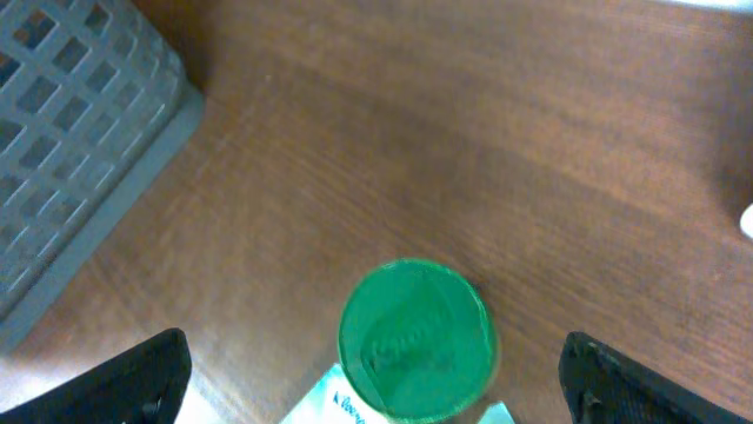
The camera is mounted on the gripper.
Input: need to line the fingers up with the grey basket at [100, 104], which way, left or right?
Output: left
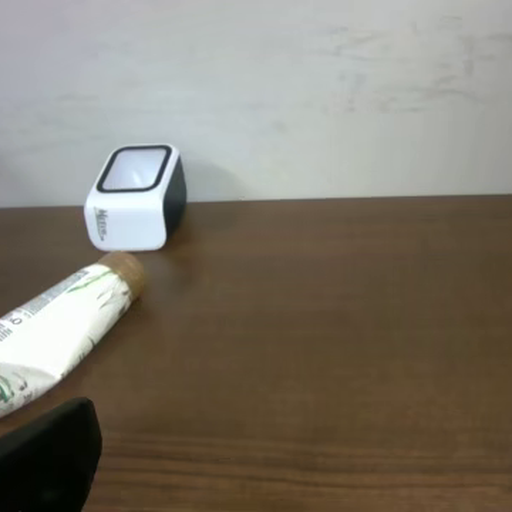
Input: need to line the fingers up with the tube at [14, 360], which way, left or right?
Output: left
